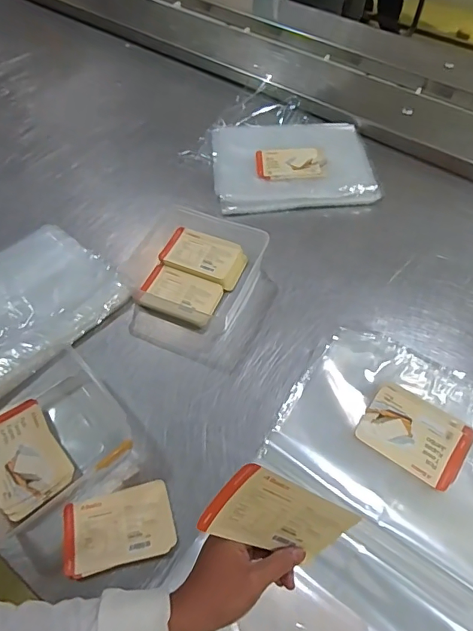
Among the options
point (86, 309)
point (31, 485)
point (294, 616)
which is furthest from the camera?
point (86, 309)

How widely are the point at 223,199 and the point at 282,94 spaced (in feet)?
1.08

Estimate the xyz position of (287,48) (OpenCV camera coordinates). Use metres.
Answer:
(0.141, -0.735, 1.248)

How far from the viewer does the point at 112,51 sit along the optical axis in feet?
4.25

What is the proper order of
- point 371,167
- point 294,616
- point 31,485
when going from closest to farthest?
1. point 294,616
2. point 31,485
3. point 371,167

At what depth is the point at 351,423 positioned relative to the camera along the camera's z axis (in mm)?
621

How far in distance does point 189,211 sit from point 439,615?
739 mm

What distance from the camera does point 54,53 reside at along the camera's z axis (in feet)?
4.16

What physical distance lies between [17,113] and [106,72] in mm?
285

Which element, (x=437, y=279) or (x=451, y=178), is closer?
(x=437, y=279)

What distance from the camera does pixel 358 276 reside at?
79.5cm

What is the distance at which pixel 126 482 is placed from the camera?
1.990 ft

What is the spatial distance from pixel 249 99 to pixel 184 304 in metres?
0.57

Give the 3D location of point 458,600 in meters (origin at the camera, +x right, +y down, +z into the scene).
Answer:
(0.254, 0.326, 0.520)

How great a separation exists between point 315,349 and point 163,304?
10.22 inches

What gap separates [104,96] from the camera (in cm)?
115.0

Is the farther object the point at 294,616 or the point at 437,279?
the point at 437,279

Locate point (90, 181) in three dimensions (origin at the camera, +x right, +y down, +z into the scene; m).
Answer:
(-0.309, -0.284, 0.959)

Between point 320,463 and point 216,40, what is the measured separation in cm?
119.6

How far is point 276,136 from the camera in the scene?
1019mm

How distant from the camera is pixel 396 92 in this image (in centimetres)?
109.0

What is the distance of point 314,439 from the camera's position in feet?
2.02

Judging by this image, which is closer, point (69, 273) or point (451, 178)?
point (69, 273)
